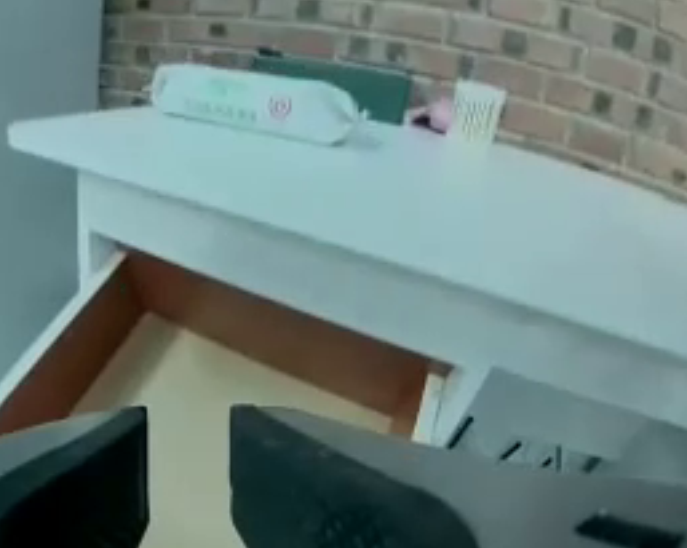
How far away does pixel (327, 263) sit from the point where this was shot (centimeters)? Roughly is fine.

26 centimeters.

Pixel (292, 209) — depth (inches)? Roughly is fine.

8 inches.

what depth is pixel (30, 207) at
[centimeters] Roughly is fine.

62 centimeters.

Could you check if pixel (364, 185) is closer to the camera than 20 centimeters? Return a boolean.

False

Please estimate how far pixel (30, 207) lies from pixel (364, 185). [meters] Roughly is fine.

0.72 meters.

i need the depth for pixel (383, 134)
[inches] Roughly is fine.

19 inches.

